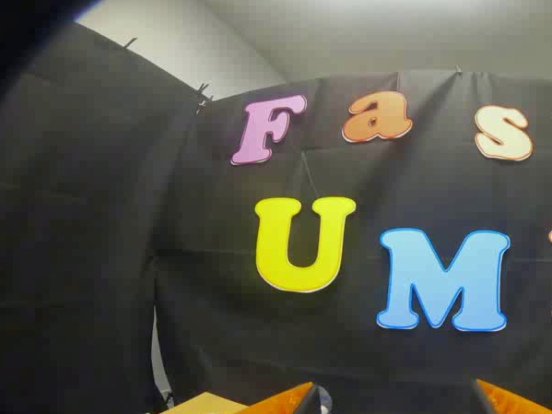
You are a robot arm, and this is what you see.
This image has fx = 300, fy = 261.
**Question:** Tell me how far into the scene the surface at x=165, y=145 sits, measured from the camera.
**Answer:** About 55 in.

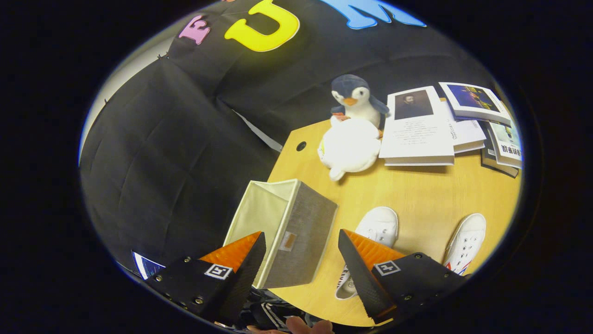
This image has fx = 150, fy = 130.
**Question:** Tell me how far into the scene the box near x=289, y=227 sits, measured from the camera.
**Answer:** About 9 in.

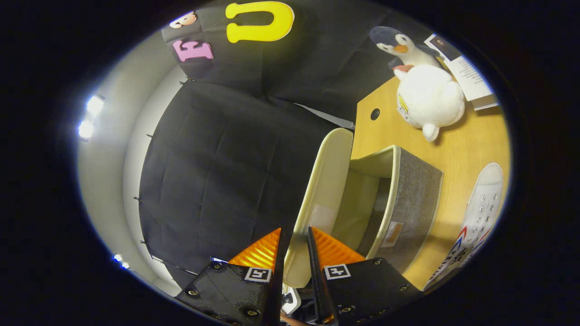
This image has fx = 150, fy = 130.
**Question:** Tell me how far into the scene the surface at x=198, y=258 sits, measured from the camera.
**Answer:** About 31 in.

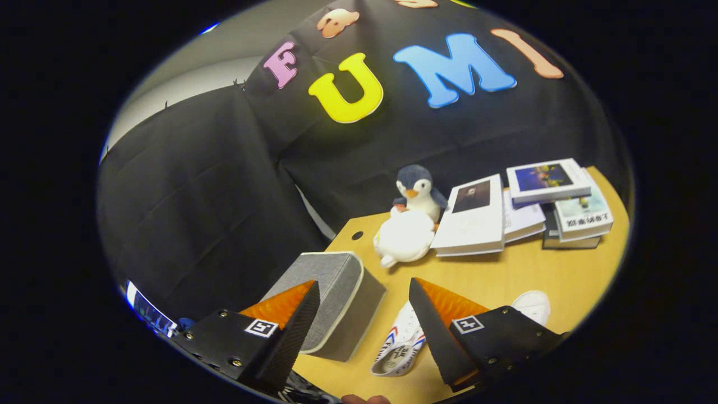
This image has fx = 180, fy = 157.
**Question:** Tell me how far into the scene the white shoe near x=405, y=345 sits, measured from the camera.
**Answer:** About 8 in.

